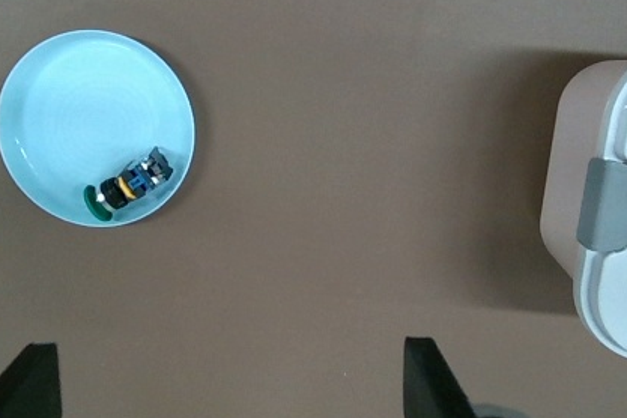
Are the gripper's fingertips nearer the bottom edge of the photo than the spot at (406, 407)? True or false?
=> False.
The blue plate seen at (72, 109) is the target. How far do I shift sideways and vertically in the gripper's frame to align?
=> 17.8 centimetres left, 4.9 centimetres up.
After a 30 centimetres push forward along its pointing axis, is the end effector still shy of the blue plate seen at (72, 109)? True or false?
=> true
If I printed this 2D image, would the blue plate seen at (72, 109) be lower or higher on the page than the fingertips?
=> Higher.
